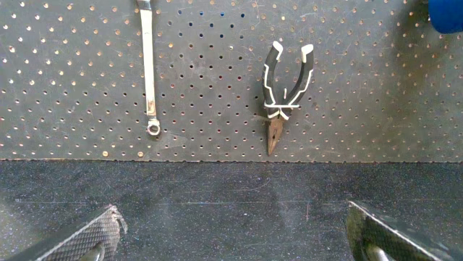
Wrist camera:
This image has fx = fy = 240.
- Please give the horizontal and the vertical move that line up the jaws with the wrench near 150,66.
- left 11.1 cm; up 1.5 cm
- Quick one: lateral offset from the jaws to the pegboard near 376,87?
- right 19.9 cm
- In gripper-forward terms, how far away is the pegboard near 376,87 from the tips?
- 27.1 cm
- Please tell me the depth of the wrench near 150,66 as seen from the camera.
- 29.5 cm
